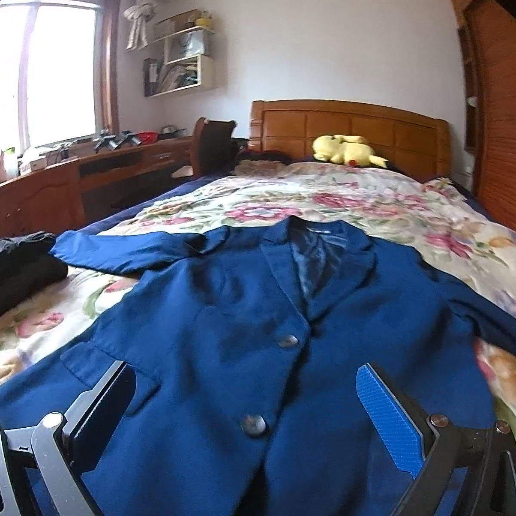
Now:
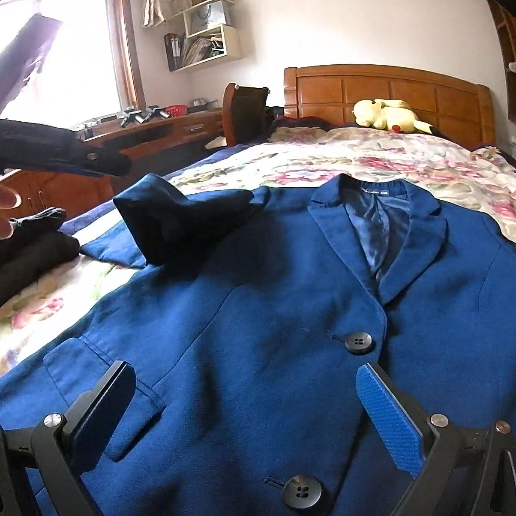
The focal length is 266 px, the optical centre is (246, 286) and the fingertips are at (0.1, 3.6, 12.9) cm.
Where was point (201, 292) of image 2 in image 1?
[181, 308]
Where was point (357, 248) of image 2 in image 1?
[295, 280]
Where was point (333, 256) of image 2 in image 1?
[275, 286]
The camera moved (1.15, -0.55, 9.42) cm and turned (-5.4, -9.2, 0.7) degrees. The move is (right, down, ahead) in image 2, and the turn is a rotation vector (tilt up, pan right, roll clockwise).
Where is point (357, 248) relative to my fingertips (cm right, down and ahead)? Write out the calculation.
In image 1: (295, 280)
Lens distortion: too large to triangulate
Depth ≈ 26.2 cm
Right of the camera ≈ 11.7 cm
Down from the camera ≈ -4.0 cm
Offset = (right, down, depth) − fingertips = (11.7, -4.0, 26.2) − (0.1, 3.6, 12.9) = (11.6, -7.6, 13.3) cm
Would closing now pinch that exact spot? no
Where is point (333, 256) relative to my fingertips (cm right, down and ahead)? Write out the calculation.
In image 1: (275, 286)
Lens distortion: too large to triangulate
Depth ≈ 25.8 cm
Right of the camera ≈ 8.8 cm
Down from the camera ≈ -3.0 cm
Offset = (right, down, depth) − fingertips = (8.8, -3.0, 25.8) − (0.1, 3.6, 12.9) = (8.7, -6.6, 12.9) cm
Would closing now pinch that exact spot? no
